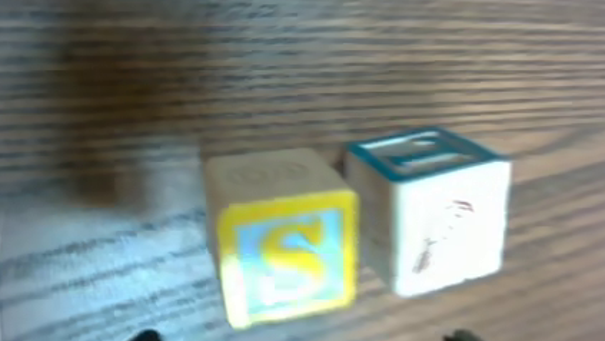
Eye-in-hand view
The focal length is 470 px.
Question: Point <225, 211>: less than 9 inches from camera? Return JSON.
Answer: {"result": true}

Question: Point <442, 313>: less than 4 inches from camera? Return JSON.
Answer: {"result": false}

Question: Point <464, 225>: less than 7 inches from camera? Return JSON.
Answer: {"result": true}

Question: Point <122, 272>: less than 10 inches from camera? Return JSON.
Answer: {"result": true}

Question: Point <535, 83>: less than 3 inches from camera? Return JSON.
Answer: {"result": false}

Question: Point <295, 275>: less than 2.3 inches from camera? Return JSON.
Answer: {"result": false}

